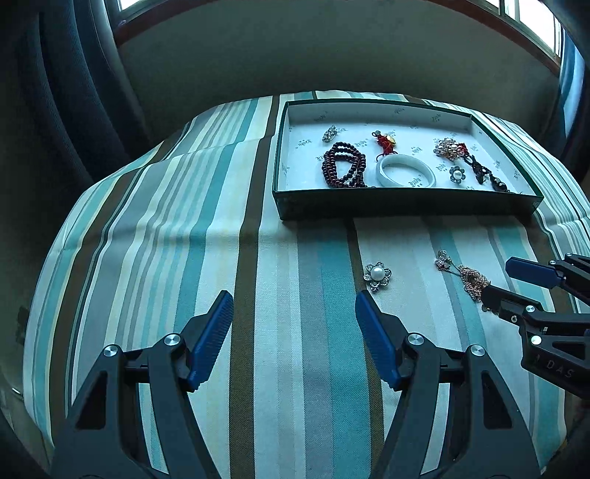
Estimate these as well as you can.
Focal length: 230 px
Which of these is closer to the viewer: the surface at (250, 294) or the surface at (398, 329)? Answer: The surface at (398, 329), by the look of it.
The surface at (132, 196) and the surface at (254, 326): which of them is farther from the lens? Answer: The surface at (132, 196) is further away.
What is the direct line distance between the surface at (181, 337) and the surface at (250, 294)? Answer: Best guess: 0.096 meters.
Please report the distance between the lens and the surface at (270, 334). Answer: Roughly 0.149 meters from the viewpoint.
